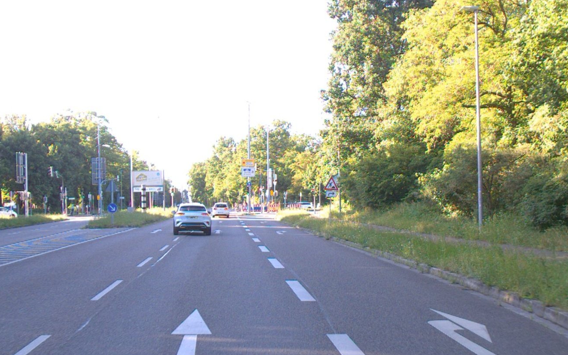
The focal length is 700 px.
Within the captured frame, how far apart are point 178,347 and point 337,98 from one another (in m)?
54.2

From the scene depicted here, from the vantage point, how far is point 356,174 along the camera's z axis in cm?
5085

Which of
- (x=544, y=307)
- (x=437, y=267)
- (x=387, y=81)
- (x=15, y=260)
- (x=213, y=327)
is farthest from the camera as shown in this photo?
(x=387, y=81)

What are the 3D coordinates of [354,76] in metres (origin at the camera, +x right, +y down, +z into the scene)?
(6.26, -8.53, 62.22)

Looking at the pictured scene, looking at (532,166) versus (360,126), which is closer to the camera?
(532,166)

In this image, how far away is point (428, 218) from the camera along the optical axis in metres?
35.8

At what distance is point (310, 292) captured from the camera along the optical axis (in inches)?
488

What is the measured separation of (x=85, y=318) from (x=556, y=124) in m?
19.1

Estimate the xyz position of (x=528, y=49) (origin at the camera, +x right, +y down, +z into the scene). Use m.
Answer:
(6.96, -3.48, 19.97)

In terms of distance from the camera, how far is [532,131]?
27282 mm

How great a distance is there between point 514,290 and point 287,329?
4844 mm

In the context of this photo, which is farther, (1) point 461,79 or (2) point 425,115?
(2) point 425,115

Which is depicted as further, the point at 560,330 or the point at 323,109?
the point at 323,109

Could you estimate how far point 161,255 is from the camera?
21441 mm

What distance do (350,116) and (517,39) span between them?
152 ft

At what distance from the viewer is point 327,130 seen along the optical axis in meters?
68.4

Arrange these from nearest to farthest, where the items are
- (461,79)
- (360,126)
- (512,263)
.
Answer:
(512,263)
(461,79)
(360,126)

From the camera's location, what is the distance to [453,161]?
29212 millimetres

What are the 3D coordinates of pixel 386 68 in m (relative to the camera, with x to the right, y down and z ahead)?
(8.45, -8.52, 57.66)

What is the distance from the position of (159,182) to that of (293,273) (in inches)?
2336

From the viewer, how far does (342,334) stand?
27.4 feet

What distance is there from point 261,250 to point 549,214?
950 centimetres

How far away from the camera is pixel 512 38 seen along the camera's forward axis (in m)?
20.6
